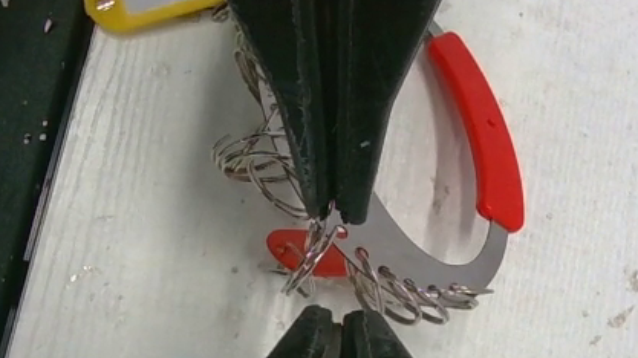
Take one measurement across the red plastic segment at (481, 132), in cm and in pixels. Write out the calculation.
Physical span ≈ 7.6 cm
Opposite edges: (451, 32), (511, 231)
Span in the image = √((511 - 451)² + (231 - 32)²) = 208 px
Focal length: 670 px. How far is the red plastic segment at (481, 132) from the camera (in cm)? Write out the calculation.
Depth = focal length · physical span / span in the image = 670 · 7.6 / 208 = 24.5 cm
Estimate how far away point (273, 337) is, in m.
0.222
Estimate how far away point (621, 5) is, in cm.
27.3
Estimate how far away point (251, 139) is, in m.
0.226
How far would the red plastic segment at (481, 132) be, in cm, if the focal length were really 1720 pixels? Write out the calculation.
Depth = focal length · physical span / span in the image = 1720 · 7.6 / 208 = 62.8 cm
